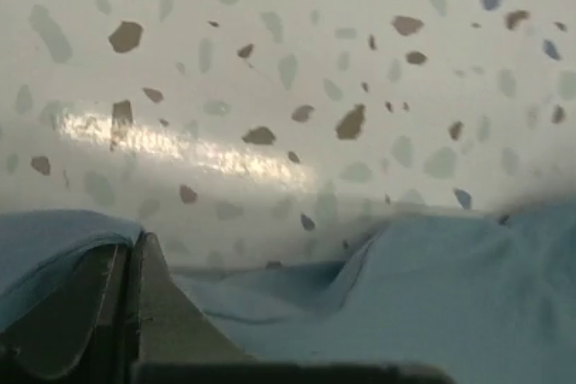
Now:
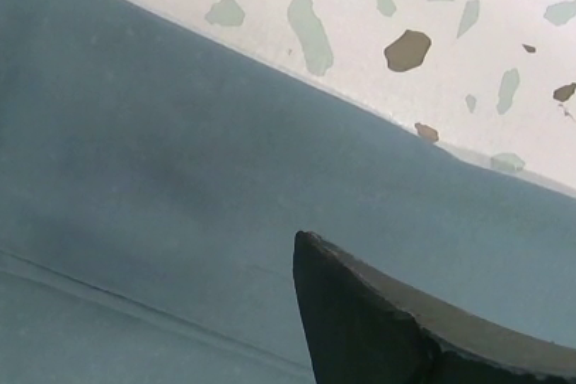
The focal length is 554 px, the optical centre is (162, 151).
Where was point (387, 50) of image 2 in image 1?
[110, 38]
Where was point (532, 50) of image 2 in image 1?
[216, 24]
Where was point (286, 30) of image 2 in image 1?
[31, 33]
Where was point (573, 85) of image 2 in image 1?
[251, 45]
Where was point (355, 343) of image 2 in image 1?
on the gripper
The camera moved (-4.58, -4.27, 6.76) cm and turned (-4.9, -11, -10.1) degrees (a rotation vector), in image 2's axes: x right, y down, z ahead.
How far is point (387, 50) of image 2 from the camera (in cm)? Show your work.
In image 1: (110, 38)
Lens distortion: small
Without the rotation = (110, 38) rotated by (4.9, 11, 10.1) degrees = (242, -11)
Disparity in x = 242 − 387 = -145 px
Pixels from centre = 242 − 162 = 80 px
Depth = (focal length × move right − pixels from centre × move ahead) ÷ disparity = (554 × (-4.58) − 80 × 6.76) ÷ (-145) = (-2537.32 − 540.8) ÷ (-145) = -3078.12 ÷ (-145) = 21.2 cm
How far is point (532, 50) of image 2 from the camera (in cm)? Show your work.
In image 1: (216, 24)
Lens distortion: too large to triangulate
Depth ≈ 21.4 cm
